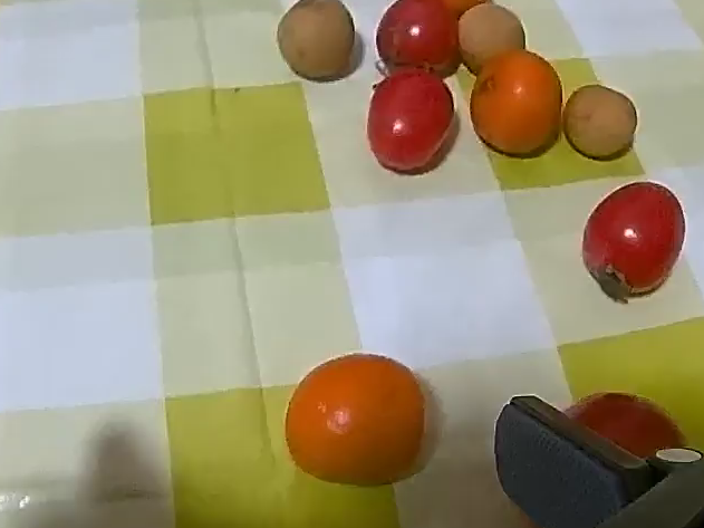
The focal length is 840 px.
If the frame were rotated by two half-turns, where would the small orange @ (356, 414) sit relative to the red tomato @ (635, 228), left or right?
left

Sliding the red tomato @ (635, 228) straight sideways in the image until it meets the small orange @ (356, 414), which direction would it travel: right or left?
left

